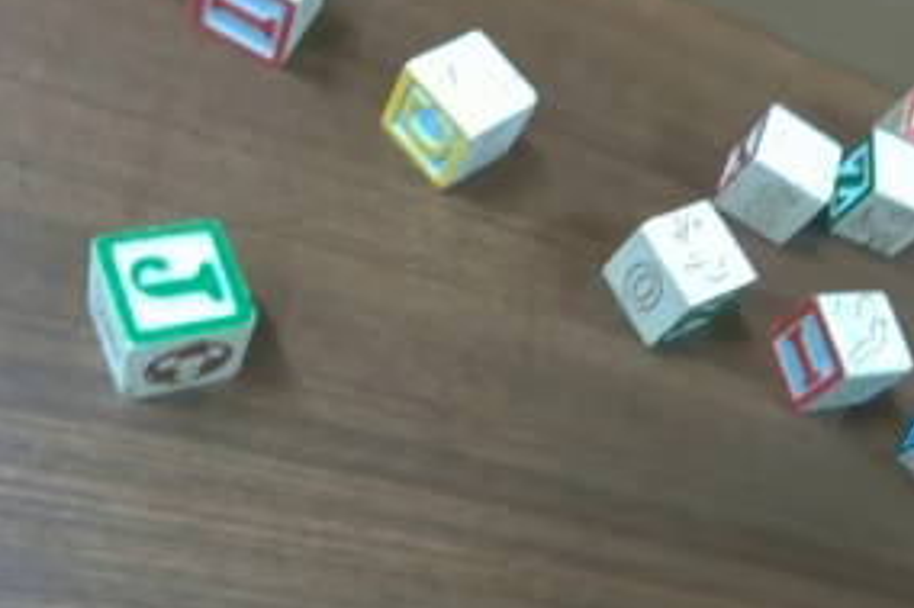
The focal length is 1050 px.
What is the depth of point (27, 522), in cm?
23.3
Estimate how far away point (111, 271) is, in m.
0.236
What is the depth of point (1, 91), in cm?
27.4
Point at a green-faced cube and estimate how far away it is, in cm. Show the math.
Pixel: (172, 300)
Edges: (154, 229), (189, 383)
Size in the image = sqrt((189 - 154)^2 + (383 - 229)^2) = 158 px
Real size ≈ 3.8 cm
Depth = focal length * real size / size in the image = 1050 * 3.8 / 158 = 25.3 cm
